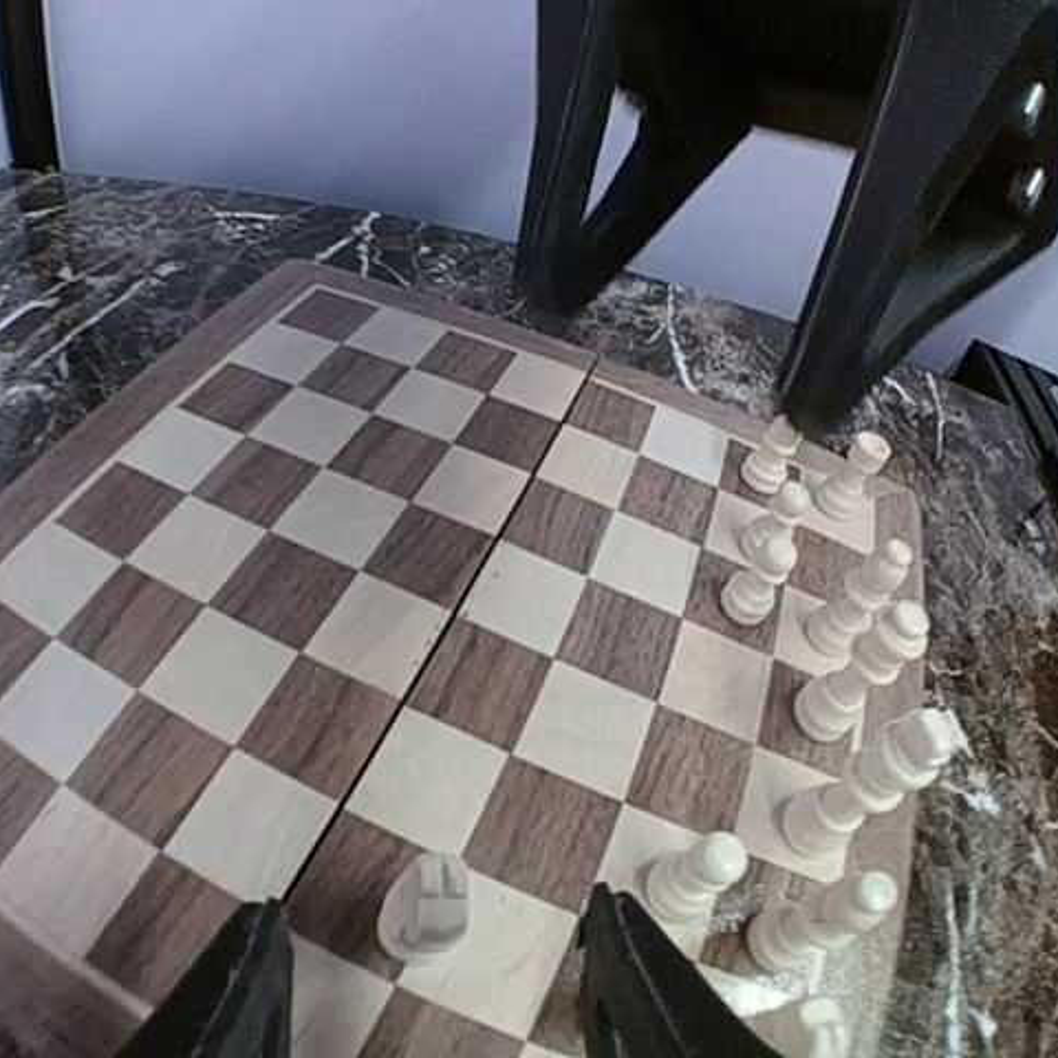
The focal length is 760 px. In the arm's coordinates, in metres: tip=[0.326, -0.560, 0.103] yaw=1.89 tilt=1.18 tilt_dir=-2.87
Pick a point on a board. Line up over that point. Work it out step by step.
Board: at (353, 596)
Spot straight below the gripper: (408, 995)
Offset right in the image ≈ -0.016 m
Offset up in the image ≈ 0.102 m
Image right, in the arm's axes = (cos(yaw), sin(yaw)) = (cos(1.89), sin(1.89)) = (-0.314, 0.949)
Image up, in the arm's axes = (-sin(yaw), cos(yaw)) = (-0.949, -0.314)
Move = offset right × image right + offset up × image up = -0.016 × (-0.314, 0.949) + 0.102 × (-0.949, -0.314) = (-0.092, -0.047) m
New position = tip + move = (0.326, -0.560) + (-0.092, -0.047) = (0.234, -0.607) m
Distance to move = √((-0.092)² + (-0.047)²) = 0.103 m
Lined up before moving (within 0.02 m)? 0.103 ≥ 0.02, so no
